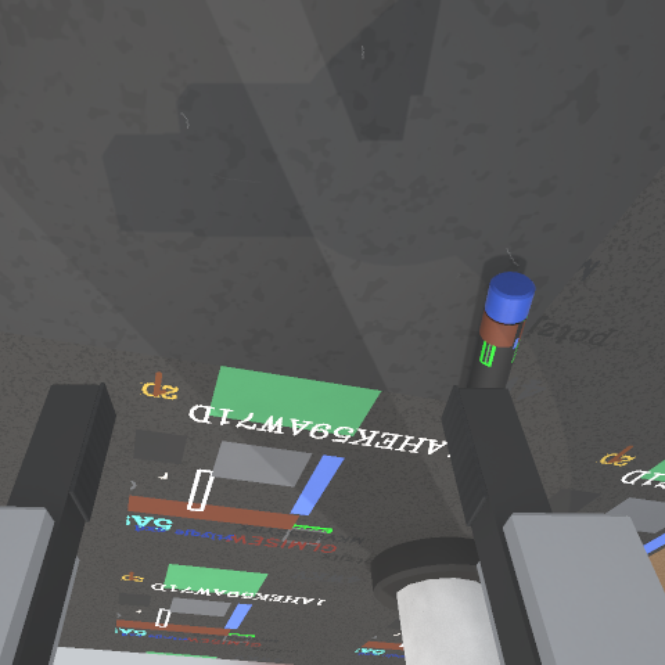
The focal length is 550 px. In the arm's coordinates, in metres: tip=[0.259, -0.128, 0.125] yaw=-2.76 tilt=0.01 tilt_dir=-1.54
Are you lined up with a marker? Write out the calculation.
Marker: pixel (500, 329)
Spot straight below the gripper: (278, 229)
Error right in the image ≈ 0.079 m
Error up in the image ≈ -0.033 m
Image right, in the arm's axes = (cos(yaw), sin(yaw)) = (cos(-2.76), sin(-2.76)) = (-0.928, -0.372)
Image up, in the arm's axes = (-sin(yaw), cos(yaw)) = (0.372, -0.928)
Move = error right × image right + error up × image up = 0.079 × (-0.928, -0.372) + (-0.033) × (0.372, -0.928) = (-0.086, 0.001) m
Goal = tip + move = (0.259, -0.128) + (-0.086, 0.001) = (0.173, -0.127) m
Length of the move = √((-0.086)² + 0.001²) = 0.086 m
Lined up (within 0.02 m)? 0.086 ≥ 0.02, so no
